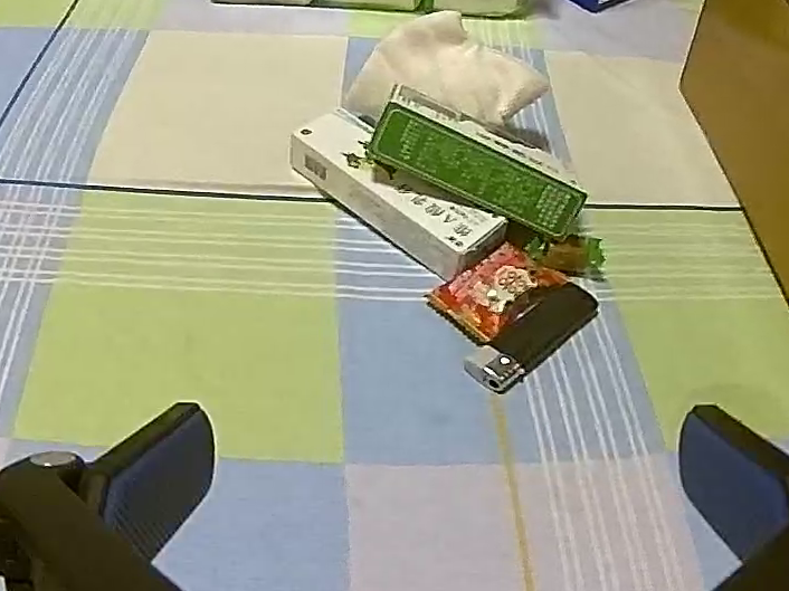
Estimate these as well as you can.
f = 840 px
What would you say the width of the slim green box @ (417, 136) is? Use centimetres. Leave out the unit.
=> 3.7
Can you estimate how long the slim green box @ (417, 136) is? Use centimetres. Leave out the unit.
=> 11.4
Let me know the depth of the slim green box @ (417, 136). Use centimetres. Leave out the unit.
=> 42.2
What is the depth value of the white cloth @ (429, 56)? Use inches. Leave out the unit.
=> 18.9
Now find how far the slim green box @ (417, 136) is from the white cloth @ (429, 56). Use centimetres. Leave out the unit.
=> 7.8
